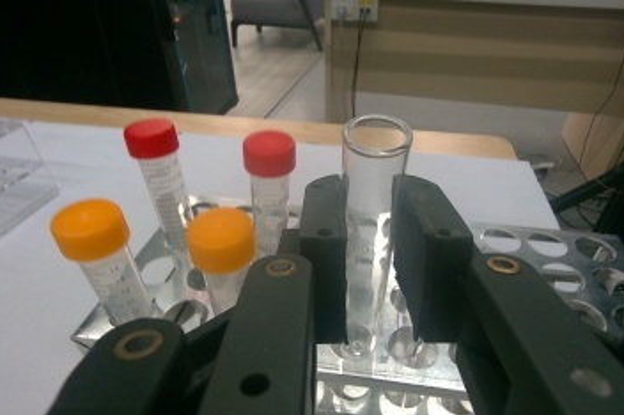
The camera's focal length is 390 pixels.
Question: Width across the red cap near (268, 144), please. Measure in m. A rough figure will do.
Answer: 0.02 m

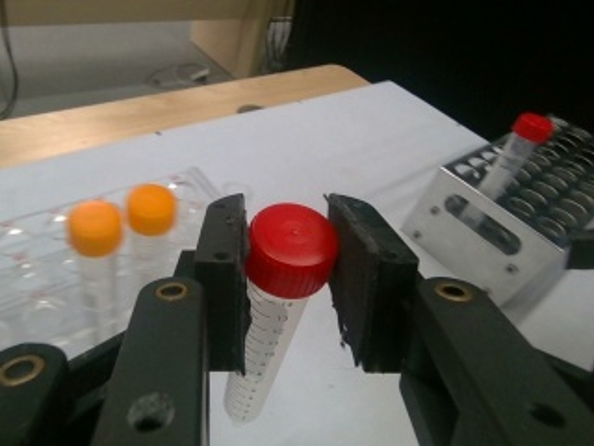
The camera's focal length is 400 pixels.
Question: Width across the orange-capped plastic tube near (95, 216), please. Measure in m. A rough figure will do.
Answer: 0.02 m

